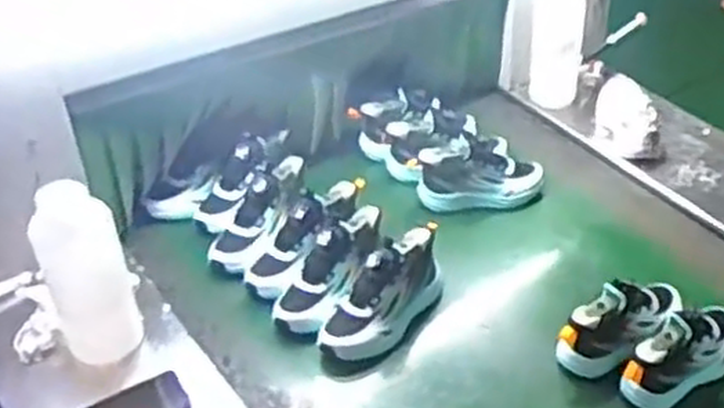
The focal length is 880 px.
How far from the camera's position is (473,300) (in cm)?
142.5

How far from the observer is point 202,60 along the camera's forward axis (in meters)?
1.40

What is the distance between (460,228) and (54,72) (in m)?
0.65

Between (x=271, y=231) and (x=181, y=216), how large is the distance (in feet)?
0.57

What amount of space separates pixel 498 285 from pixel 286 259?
351 mm

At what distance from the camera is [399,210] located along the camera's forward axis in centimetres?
141.6

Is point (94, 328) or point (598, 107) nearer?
point (94, 328)

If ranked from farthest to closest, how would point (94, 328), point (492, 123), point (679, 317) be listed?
point (492, 123), point (94, 328), point (679, 317)

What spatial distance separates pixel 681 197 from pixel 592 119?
0.28 meters

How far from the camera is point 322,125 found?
155.6 centimetres

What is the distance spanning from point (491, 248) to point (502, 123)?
29.1cm

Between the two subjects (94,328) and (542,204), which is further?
(542,204)

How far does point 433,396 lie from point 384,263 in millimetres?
195

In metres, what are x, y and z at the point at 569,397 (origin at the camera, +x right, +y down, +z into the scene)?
(0.283, 0.264, 1.174)

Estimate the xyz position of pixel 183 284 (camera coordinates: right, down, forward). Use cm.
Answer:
(-26.4, 12.1, 138.9)

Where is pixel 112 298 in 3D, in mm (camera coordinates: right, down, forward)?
(-319, 122, 1217)

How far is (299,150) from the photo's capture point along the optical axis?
153.6 centimetres

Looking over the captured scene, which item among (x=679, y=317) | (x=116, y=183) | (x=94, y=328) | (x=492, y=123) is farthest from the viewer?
(x=492, y=123)

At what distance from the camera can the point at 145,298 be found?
4.444 ft

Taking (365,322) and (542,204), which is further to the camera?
(542,204)

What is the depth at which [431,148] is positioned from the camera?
149.4 centimetres

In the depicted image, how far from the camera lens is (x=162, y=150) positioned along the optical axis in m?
1.43

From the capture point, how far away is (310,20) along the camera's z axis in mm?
1477
